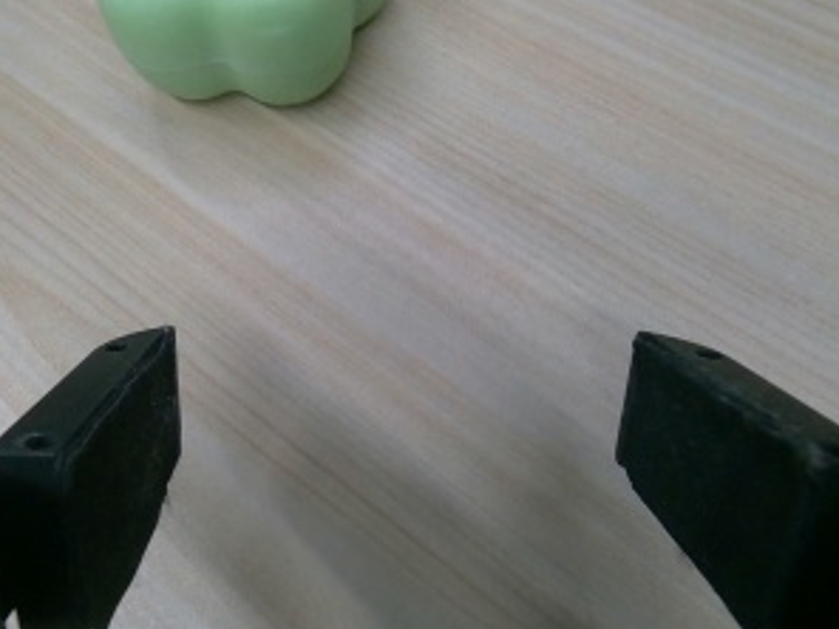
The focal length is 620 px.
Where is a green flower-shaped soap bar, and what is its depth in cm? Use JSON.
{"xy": [216, 35], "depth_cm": 12.3}
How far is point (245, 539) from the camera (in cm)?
12.0
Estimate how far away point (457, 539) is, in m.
0.116
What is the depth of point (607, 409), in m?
0.121
